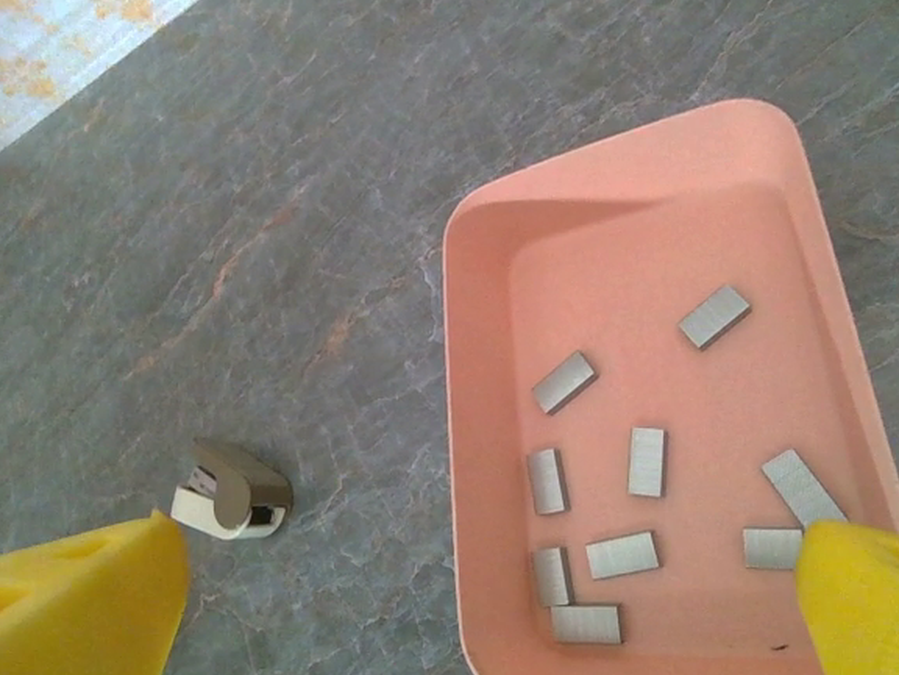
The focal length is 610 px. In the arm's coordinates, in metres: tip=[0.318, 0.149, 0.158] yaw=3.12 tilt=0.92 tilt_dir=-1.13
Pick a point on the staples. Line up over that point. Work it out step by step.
Staples: at (648, 463)
Where the gripper would land: (701, 541)
Gap right in the picture ≈ -0.015 m
Gap up in the picture ≈ 0.026 m
Picture right, in the arm's axes = (cos(yaw), sin(yaw)) = (cos(3.12), sin(3.12)) = (-1.000, 0.022)
Picture up, in the arm's axes = (-sin(yaw), cos(yaw)) = (-0.022, -1.000)
Move = gap right × picture right + gap up × picture up = -0.015 × (-1.000, 0.022) + 0.026 × (-0.022, -1.000) = (0.014, -0.026) m
Target = tip + move = (0.318, 0.149) + (0.014, -0.026) = (0.332, 0.123) m
Length of the move = √(0.014² + (-0.026)²) = 0.030 m
Lined up to begin with (within 0.02 m)? 0.030 ≥ 0.02, so no
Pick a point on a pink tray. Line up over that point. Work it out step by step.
Pink tray: at (476, 419)
Where the gripper would land: (701, 541)
Gap right in the picture ≈ -0.070 m
Gap up in the picture ≈ 0.043 m
Picture right, in the arm's axes = (cos(yaw), sin(yaw)) = (cos(3.12), sin(3.12)) = (-1.000, 0.022)
Picture up, in the arm's axes = (-sin(yaw), cos(yaw)) = (-0.022, -1.000)
Move = gap right × picture right + gap up × picture up = -0.070 × (-1.000, 0.022) + 0.043 × (-0.022, -1.000) = (0.069, -0.045) m
Target = tip + move = (0.318, 0.149) + (0.069, -0.045) = (0.387, 0.104) m
Length of the move = √(0.069² + (-0.045)²) = 0.082 m
Lined up to begin with (within 0.02 m)? 0.082 ≥ 0.02, so no
